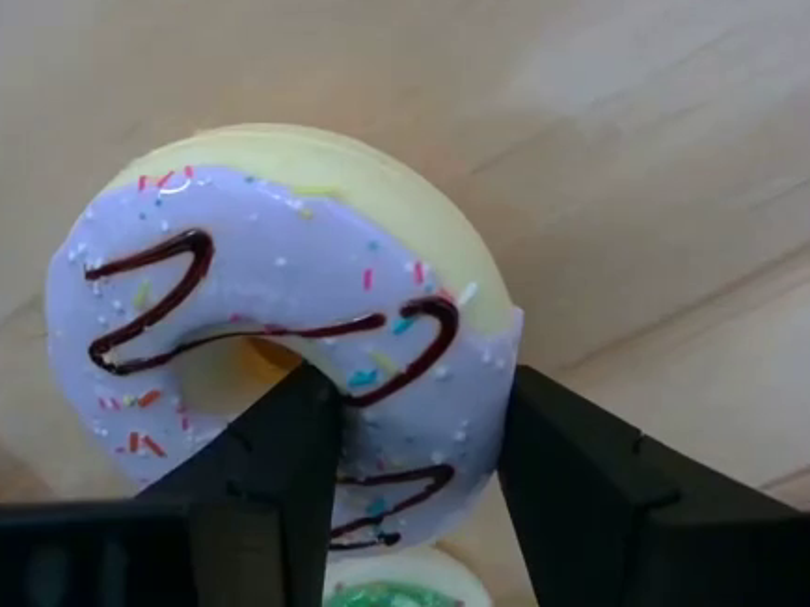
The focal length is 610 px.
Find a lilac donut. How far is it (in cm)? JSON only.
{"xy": [248, 256], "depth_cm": 8.4}
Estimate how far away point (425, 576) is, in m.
0.15
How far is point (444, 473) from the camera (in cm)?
9.5
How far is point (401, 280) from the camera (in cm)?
8.2
